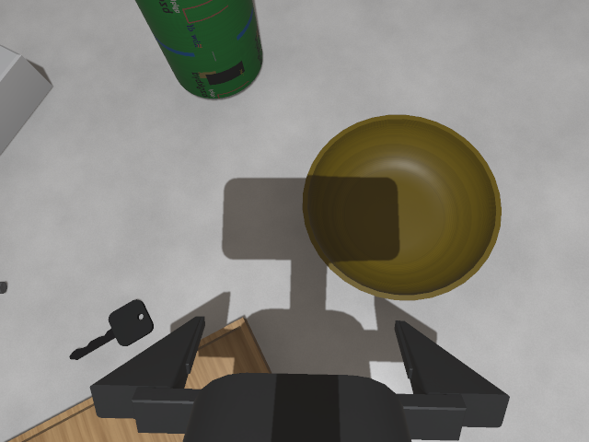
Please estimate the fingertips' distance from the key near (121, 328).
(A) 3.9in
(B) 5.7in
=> B
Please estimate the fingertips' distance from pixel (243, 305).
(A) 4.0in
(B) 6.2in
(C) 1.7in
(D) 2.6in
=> A
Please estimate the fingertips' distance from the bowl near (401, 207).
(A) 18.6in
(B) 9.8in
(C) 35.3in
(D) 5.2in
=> D
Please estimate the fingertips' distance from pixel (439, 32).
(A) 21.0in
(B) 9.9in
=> B
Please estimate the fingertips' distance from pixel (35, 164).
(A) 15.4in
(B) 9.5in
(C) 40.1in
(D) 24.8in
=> B
